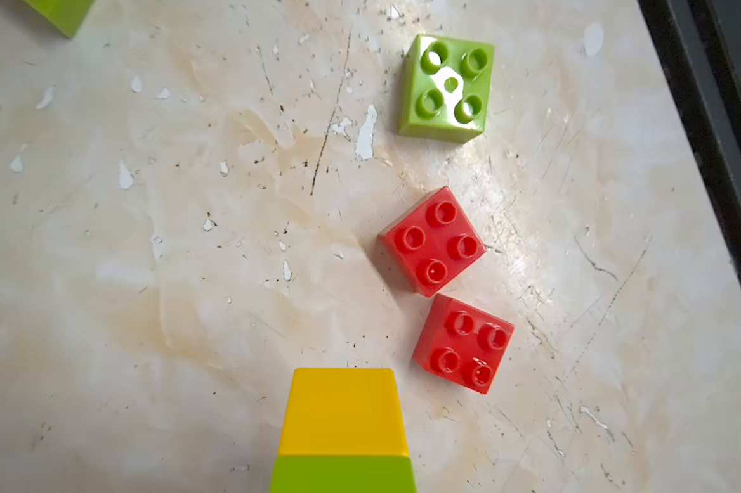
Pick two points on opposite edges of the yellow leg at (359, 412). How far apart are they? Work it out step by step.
Real size ≈ 3.1 cm
Opposite edges: (286, 413), (401, 412)
Apparent size = √((401 - 286)² + (413 - 412)²) = 115 px
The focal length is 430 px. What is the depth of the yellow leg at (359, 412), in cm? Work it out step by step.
Distance from the camera = focal length × real size / apparent size = 430 × 3.1 / 115 = 11.6 cm
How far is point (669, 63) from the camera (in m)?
0.196
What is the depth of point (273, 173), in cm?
18.6
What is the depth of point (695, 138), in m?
0.202
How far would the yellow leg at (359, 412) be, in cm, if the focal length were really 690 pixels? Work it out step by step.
Distance from the camera = focal length × real size / apparent size = 690 × 3.1 / 115 = 18.6 cm
